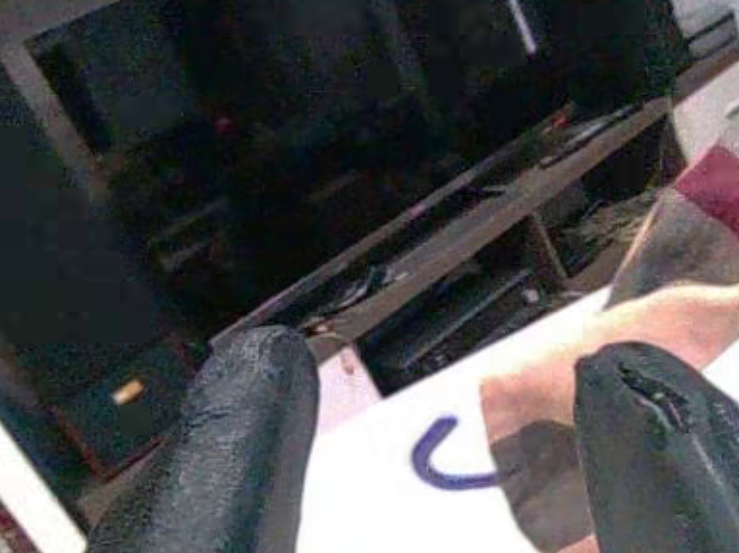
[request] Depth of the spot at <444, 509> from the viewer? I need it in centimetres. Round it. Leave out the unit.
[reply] 53
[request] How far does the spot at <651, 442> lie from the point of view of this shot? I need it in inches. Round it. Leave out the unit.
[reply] 3
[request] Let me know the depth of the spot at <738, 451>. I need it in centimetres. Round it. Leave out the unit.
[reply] 7
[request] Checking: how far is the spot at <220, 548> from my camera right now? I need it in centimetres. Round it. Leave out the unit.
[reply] 6
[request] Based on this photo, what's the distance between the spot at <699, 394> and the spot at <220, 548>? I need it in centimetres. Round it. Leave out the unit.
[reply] 5
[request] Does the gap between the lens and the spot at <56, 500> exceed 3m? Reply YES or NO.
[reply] NO
